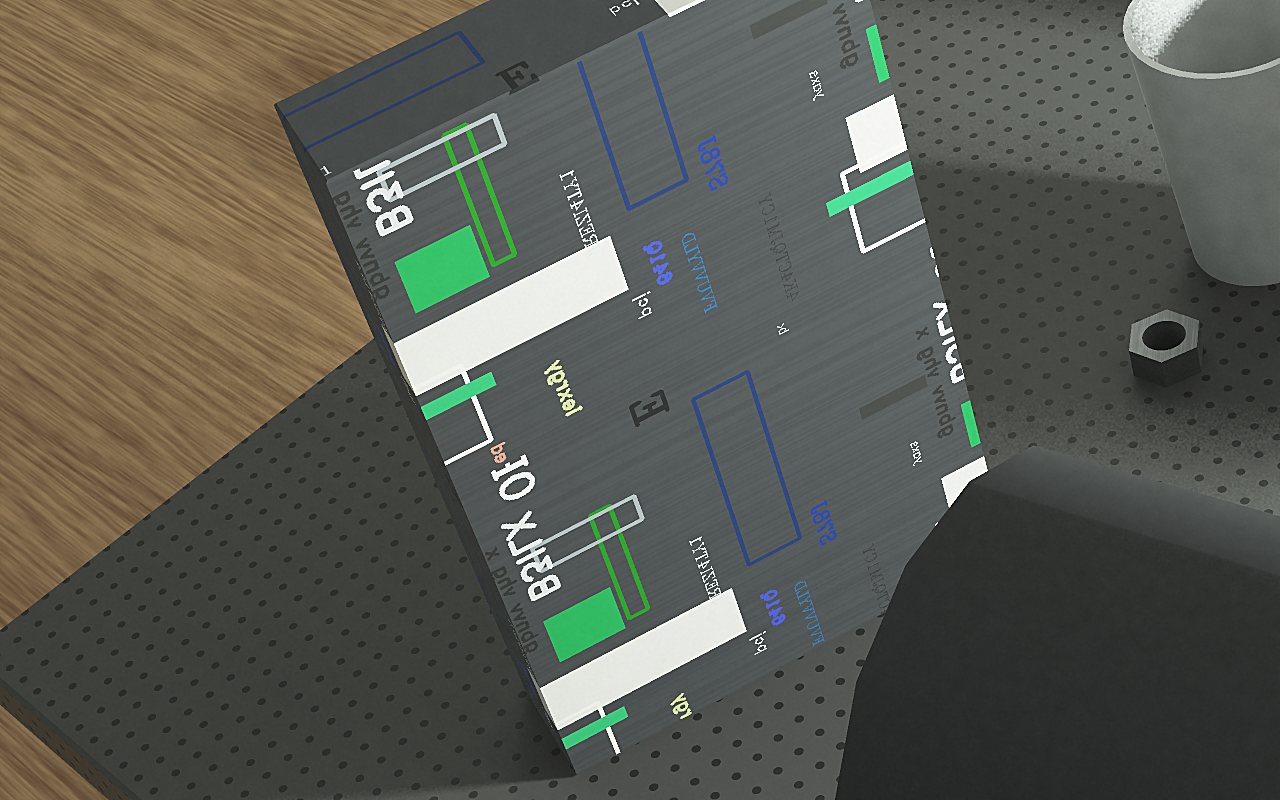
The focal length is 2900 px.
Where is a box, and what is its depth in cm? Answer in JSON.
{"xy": [652, 331], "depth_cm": 93.8}
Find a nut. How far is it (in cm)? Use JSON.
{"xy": [1163, 336], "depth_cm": 111.6}
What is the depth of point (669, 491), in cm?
97.9
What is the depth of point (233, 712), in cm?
110.6
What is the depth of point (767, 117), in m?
0.909
